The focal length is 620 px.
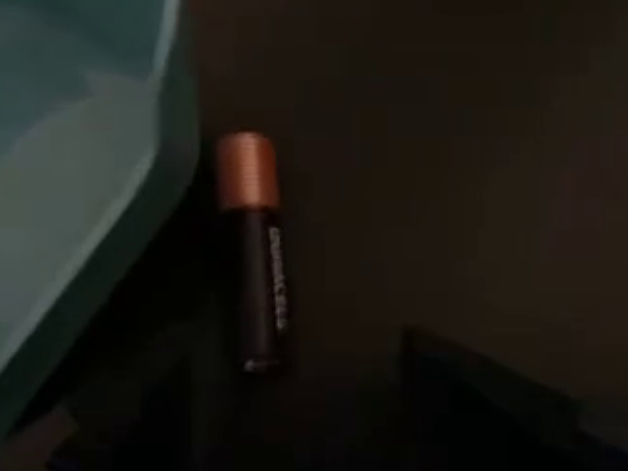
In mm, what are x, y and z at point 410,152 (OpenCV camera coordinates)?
(21, -19, 142)

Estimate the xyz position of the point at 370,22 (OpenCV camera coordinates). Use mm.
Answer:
(13, -52, 153)

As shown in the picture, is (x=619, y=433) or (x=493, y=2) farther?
(x=493, y=2)

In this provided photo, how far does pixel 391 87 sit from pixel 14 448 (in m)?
0.115

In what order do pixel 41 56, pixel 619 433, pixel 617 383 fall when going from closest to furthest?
pixel 619 433 → pixel 617 383 → pixel 41 56

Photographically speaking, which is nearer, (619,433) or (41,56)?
(619,433)

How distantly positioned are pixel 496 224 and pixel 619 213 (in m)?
0.024

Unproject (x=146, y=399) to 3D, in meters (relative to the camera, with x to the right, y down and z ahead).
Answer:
(-0.020, 0.020, 0.072)

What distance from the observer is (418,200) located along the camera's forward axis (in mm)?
139

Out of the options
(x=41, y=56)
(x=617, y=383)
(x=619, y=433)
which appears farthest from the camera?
(x=41, y=56)

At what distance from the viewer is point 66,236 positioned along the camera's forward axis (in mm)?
138

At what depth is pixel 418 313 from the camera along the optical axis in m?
0.132

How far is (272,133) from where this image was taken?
0.480 feet

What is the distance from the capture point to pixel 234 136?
0.450 feet

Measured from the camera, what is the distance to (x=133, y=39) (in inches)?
5.30

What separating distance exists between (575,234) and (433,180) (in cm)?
3.0

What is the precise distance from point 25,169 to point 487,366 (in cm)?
11.3

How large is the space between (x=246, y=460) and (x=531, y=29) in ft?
0.377

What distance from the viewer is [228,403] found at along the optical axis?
12.9 cm

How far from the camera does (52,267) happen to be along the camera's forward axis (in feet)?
0.448

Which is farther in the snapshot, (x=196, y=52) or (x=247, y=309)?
(x=196, y=52)

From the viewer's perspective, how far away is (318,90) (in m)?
0.148

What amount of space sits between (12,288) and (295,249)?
66mm
